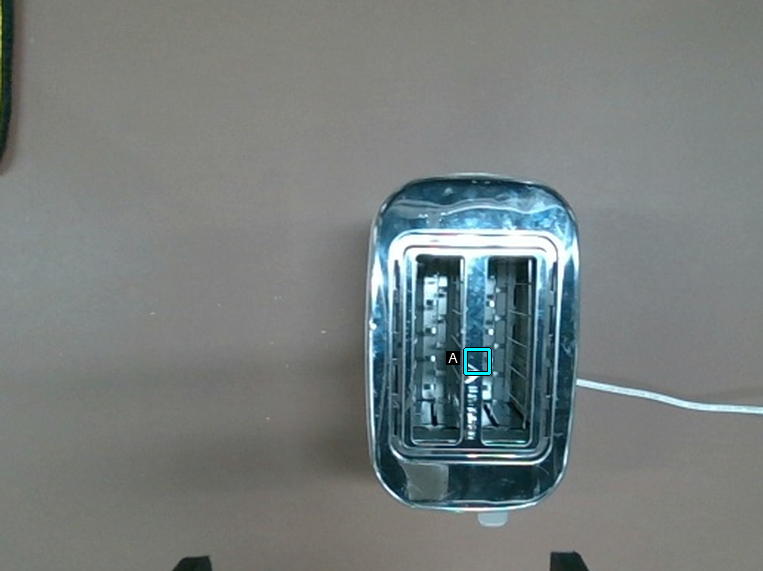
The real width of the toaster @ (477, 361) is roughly 0.153 metres.
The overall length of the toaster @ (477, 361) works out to 0.246 metres.
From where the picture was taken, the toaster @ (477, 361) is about 0.415 metres away.
